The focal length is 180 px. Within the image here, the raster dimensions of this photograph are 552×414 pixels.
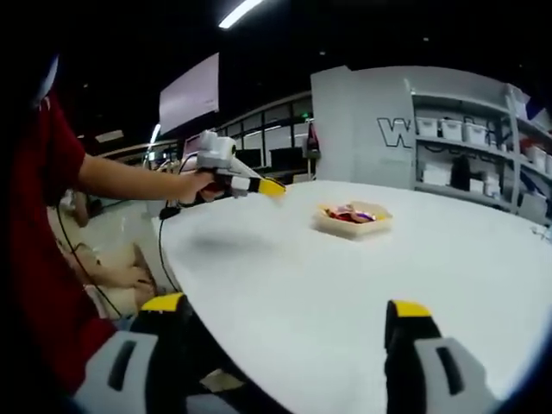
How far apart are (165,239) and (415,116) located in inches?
105.33

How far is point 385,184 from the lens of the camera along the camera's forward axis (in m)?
1.116

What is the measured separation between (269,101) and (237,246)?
4001mm

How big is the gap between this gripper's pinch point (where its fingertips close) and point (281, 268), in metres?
0.156

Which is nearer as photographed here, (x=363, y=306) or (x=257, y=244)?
(x=363, y=306)

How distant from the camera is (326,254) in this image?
315 mm

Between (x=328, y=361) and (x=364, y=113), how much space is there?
9.453 ft

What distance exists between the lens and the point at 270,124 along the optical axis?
146.02 inches

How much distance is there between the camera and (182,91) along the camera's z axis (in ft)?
2.321

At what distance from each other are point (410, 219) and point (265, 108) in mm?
4008

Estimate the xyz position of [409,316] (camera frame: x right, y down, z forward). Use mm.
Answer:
(69, 54, 70)

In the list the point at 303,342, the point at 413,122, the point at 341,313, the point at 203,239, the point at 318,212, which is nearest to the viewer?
the point at 303,342

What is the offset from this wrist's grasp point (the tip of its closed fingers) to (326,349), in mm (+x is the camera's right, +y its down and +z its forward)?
(30, 72, 8)

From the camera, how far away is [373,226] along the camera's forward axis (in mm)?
361

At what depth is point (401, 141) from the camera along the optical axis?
2.000 metres

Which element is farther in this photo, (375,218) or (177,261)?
(375,218)

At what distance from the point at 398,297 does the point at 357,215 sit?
239 millimetres

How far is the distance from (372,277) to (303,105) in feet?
12.181

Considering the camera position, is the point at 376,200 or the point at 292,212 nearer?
the point at 292,212

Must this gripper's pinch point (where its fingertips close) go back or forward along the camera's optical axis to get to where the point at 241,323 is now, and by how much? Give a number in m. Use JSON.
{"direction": "forward", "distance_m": 0.046}

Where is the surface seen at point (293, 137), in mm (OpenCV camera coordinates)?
(207, -1628, 3462)

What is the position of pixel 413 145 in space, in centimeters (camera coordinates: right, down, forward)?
(141.6, -78.1, 148.7)

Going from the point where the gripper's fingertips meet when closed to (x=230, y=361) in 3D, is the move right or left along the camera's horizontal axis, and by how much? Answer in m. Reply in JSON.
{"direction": "left", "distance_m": 0.062}

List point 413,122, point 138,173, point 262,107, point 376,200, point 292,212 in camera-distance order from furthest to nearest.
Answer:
point 262,107 → point 413,122 → point 376,200 → point 292,212 → point 138,173

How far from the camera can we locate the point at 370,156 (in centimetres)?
119.4

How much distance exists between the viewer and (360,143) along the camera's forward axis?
235.1cm

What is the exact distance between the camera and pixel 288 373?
114 millimetres
